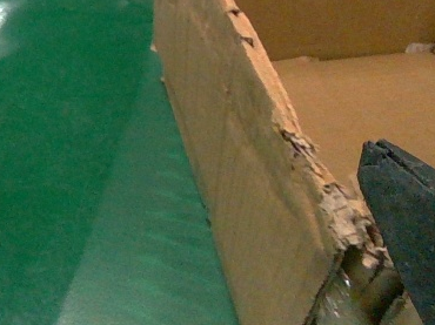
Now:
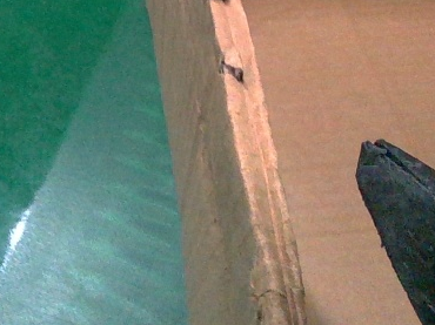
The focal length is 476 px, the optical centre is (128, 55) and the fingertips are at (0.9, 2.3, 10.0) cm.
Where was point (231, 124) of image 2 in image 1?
[252, 65]
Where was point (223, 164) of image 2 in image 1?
[253, 97]
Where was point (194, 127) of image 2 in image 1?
[223, 107]
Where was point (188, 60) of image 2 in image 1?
[213, 66]
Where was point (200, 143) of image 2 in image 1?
[229, 114]
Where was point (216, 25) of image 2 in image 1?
[233, 22]
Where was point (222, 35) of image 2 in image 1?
[237, 26]
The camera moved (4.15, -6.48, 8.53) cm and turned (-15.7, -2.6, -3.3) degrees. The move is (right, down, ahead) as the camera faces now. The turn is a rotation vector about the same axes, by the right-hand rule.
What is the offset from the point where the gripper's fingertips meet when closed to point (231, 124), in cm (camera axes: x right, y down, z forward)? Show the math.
In image 1: (252, 65)
Lens distortion: small
With the camera's turn undone = (252, 65) rotated by (15.7, 2.6, 3.3) degrees = (283, -61)
Disparity in y = -61 - 124 = -185 px
Pixels from centre = -61 - 55 = -116 px
Depth = (focal length * move down - pixels from centre * move ahead) / disparity = (476 * (-6.48) - (-116) * 8.53) / (-185) = (-3084.48 - (-989.48)) / (-185) = -2095 / (-185) = 11.3 cm
Right of the camera = (x - centre x) * depth / focal length = (231 - 128) * 11.3 / 476 = 2.4 cm
Down from the camera = (y - centre y) * depth / focal length = (124 - 55) * 11.3 / 476 = 1.6 cm
Offset = (right, down, depth) - fingertips = (2.4, 1.6, 11.3) - (0.9, 2.3, 10.0) = (1.5, -0.7, 1.3) cm
Between the fingers? maybe
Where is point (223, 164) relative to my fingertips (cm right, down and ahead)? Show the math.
In image 1: (253, 97)
Lens distortion: small
With the camera's turn undone = (253, 97) rotated by (15.7, 2.6, 3.3) degrees = (279, -27)
Disparity in y = -27 - 164 = -191 px
Pixels from centre = -27 - 55 = -82 px
Depth = (focal length * move down - pixels from centre * move ahead) / disparity = (476 * (-6.48) - (-82) * 8.53) / (-191) = (-3084.48 - (-699.46)) / (-191) = -2385.02 / (-191) = 12.5 cm
Right of the camera = (x - centre x) * depth / focal length = (223 - 128) * 12.5 / 476 = 2.5 cm
Down from the camera = (y - centre y) * depth / focal length = (164 - 55) * 12.5 / 476 = 2.9 cm
Offset = (right, down, depth) - fingertips = (2.5, 2.9, 12.5) - (0.9, 2.3, 10.0) = (1.6, 0.6, 2.5) cm
Between the fingers? no
